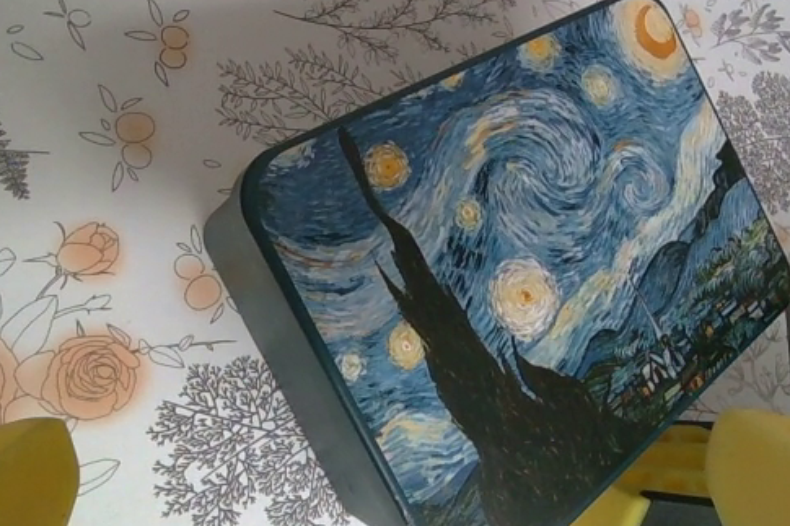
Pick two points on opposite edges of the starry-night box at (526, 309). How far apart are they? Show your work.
True size ≈ 12.7 cm
Edge pixels: (414, 85), (612, 481)
Size in pixels = sqrt((612 - 414)^2 + (481 - 85)^2) = 443 px
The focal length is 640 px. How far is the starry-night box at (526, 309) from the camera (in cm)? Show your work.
Distance = focal length * true size / size in pixels = 640 * 12.7 / 443 = 18.3 cm
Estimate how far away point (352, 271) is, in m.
0.162
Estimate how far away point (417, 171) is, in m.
0.174
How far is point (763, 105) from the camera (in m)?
0.363
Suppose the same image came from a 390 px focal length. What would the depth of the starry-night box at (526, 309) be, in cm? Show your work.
Distance = focal length * true size / size in pixels = 390 * 12.7 / 443 = 11.2 cm
